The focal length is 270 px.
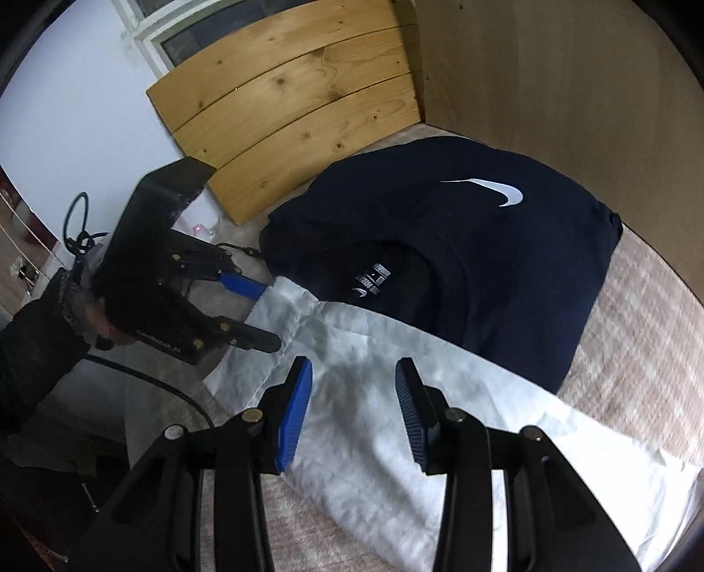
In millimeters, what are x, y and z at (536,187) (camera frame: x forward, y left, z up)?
(171, -150, 86)

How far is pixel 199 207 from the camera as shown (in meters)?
0.359

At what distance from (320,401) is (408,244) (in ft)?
0.418

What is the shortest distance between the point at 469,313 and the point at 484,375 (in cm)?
3.9

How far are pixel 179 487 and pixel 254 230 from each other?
337 millimetres

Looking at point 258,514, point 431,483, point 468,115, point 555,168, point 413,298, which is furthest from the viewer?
point 468,115

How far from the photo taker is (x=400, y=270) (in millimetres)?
188

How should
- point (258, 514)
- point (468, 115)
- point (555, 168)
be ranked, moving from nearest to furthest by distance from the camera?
point (258, 514)
point (555, 168)
point (468, 115)

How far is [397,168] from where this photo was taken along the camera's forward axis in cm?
24.1

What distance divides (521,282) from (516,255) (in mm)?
20

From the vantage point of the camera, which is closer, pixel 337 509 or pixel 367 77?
pixel 337 509

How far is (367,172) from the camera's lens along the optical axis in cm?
25.5

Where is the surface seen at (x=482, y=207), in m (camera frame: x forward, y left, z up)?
(0.180, -0.099, 0.065)

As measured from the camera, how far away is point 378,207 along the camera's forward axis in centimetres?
22.3

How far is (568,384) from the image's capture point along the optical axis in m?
0.128

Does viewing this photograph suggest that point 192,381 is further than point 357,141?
No

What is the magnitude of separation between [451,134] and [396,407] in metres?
0.382

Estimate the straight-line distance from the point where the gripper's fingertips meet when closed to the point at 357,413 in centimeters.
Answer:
4.4

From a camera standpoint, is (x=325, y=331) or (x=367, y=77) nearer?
(x=325, y=331)

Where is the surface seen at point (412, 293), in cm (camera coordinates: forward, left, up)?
(17.6, -4.0, -0.1)

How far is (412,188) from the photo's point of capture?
21.7cm

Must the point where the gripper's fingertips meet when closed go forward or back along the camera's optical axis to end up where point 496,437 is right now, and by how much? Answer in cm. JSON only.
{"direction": "back", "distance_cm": 5.9}

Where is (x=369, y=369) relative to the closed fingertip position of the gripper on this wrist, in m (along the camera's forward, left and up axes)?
(0.033, -0.010, -0.011)

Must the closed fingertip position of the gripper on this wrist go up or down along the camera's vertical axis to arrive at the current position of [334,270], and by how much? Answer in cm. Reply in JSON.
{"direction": "up", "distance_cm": 5.4}

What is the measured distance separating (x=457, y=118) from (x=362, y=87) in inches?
5.78

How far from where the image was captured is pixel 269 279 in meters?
0.274

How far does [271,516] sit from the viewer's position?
13.3cm
